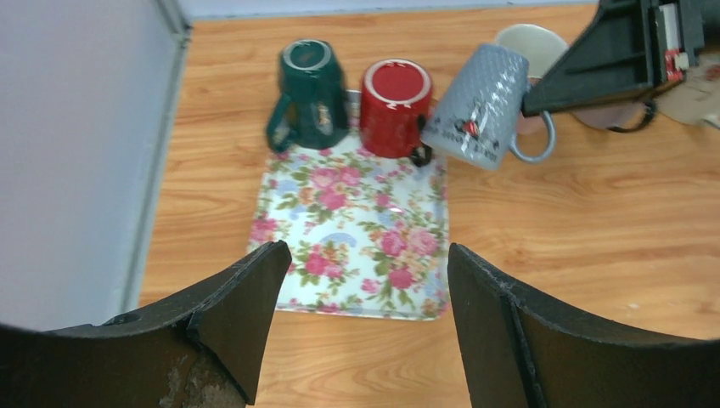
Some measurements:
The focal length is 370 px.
(1) Quick one: is the red mug at pixel (396, 98) leftward of the tool tip? Answer in JSON.
Solution: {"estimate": false}
(2) how far left-right is the dark green mug at pixel (308, 118) relative to the hand
Answer in inches. Answer in JSON. Use signs: + is right.
Solution: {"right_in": -2.6}
(3) Relative to where the hand is now, is the floral tray at pixel (353, 206) left or right? Answer in JSON.
Solution: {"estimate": "left"}
(4) What's the approach distance from the fingertips to the floral tray at pixel (353, 206)? Answer in inches. Answer in JSON.
Solution: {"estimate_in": 7.5}
(5) how far is the red mug at pixel (396, 98) in front of gripper along the direction its pointing
Answer in inches. Answer in JSON.
Solution: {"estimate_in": 10.2}
(6) How far into the scene is the dark green mug at pixel (308, 118), counting from the camera? Answer in inches. Answer in JSON.
Solution: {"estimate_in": 16.5}
